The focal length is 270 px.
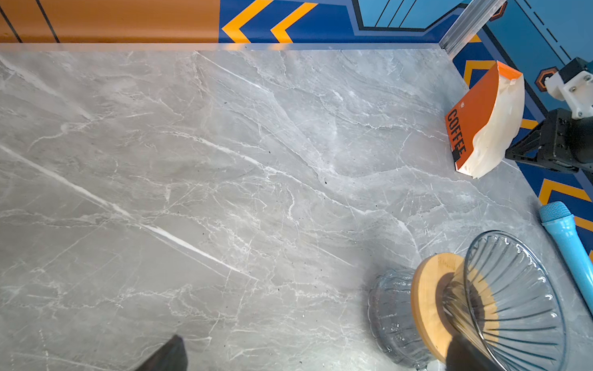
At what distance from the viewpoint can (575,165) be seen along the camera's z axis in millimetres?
336

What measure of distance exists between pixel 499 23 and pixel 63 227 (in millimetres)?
858

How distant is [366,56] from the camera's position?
0.542 m

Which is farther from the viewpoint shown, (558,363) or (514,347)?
(514,347)

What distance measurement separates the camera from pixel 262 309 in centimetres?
29.7

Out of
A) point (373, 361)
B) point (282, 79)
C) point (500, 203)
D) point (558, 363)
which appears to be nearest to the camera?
point (558, 363)

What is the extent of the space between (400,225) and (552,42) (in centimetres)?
51.0

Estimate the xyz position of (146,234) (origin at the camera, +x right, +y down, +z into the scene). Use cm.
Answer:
(-15.6, 4.9, 29.7)

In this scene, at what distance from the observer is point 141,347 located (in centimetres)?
25.6

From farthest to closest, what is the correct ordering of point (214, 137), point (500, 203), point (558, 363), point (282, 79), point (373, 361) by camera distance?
1. point (500, 203)
2. point (282, 79)
3. point (214, 137)
4. point (373, 361)
5. point (558, 363)

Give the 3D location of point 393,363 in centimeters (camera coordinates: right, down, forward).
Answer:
(11.9, 20.4, 31.1)

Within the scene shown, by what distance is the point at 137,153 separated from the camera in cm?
33.0

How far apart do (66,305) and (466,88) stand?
77.5cm

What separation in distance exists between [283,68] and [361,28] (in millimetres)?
222

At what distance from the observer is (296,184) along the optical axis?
37.4 cm

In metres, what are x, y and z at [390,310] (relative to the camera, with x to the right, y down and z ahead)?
(0.105, 0.131, 0.288)

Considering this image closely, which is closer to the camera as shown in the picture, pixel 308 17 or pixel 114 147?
pixel 114 147

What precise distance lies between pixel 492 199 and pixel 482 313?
1.042 feet

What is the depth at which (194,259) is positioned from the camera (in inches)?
11.79

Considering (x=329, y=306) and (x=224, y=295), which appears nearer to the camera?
(x=224, y=295)

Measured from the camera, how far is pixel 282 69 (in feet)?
1.499

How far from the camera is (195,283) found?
0.952 feet

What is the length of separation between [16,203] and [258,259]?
0.760ft
